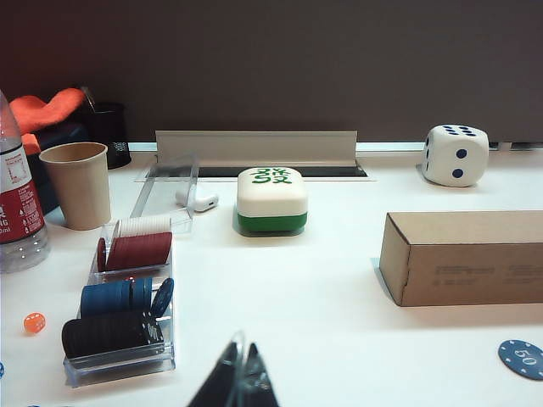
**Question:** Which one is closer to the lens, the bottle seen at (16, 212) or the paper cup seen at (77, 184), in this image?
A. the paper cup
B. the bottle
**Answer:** B.

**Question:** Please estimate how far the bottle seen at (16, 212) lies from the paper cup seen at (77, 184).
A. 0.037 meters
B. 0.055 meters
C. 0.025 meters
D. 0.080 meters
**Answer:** D.

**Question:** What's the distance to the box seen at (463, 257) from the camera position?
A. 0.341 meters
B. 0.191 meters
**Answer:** A.

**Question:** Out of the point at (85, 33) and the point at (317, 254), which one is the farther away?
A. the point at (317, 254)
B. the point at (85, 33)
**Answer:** B.

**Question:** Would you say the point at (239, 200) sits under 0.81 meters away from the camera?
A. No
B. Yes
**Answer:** B.

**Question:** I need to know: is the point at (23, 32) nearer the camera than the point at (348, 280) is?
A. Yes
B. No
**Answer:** B.

